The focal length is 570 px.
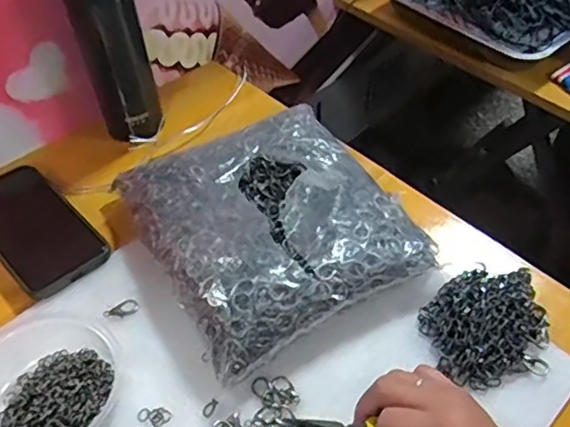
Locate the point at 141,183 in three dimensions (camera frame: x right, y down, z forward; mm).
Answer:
(-136, -28, 556)

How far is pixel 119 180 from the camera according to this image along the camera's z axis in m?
0.583

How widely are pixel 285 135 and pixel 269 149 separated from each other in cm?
2.9

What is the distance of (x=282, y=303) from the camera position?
45.0cm

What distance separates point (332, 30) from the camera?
0.905 meters

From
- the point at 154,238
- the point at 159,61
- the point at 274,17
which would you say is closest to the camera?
the point at 154,238

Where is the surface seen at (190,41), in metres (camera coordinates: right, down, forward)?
(-0.118, -0.219, 0.739)

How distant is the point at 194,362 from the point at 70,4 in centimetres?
36.4

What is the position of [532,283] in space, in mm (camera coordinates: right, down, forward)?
(239, 67, 531)

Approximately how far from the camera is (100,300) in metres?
0.513

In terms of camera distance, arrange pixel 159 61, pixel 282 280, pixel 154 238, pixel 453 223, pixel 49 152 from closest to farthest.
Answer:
pixel 282 280
pixel 154 238
pixel 453 223
pixel 49 152
pixel 159 61

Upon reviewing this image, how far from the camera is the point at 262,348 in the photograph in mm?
447

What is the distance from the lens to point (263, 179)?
23.02 inches

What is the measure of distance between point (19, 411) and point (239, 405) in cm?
16.4

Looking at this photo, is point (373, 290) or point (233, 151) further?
point (233, 151)

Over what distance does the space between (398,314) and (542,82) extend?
0.402 metres

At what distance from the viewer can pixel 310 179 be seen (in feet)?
1.709

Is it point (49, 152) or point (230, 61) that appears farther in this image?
point (230, 61)

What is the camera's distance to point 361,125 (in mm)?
1145

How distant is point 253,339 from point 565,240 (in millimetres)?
792

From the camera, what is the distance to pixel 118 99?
64.7cm

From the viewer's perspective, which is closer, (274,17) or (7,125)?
(7,125)

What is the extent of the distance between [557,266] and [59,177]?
2.857 feet
